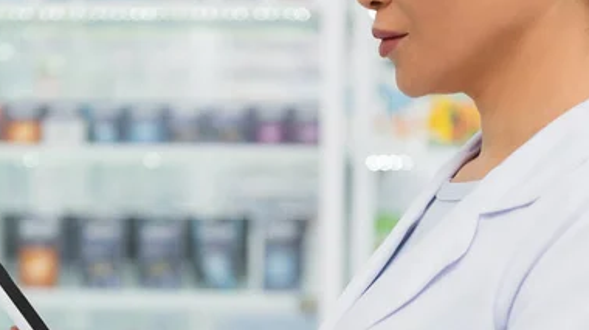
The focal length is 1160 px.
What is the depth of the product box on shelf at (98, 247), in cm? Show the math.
Opposite edges: (98, 216), (98, 287)
Actual size ≈ 20.4 cm
Apparent size = 287 - 216 = 71 px
Depth = focal length × actual size / apparent size = 1160 × 20.4 / 71 = 333.3 cm
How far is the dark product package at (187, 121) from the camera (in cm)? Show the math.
Opposite edges: (166, 121), (205, 121)
Actual size ≈ 10.8 cm
Apparent size = 205 - 166 = 39 px
Depth = focal length × actual size / apparent size = 1160 × 10.8 / 39 = 321.2 cm
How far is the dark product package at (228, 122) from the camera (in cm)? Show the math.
Opposite edges: (196, 123), (259, 123)
Actual size ≈ 17.7 cm
Apparent size = 259 - 196 = 63 px
Depth = focal length × actual size / apparent size = 1160 × 17.7 / 63 = 325.9 cm
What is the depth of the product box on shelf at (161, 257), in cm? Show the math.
Opposite edges: (161, 217), (161, 288)
Actual size ≈ 20.1 cm
Apparent size = 288 - 217 = 71 px
Depth = focal length × actual size / apparent size = 1160 × 20.1 / 71 = 328.4 cm
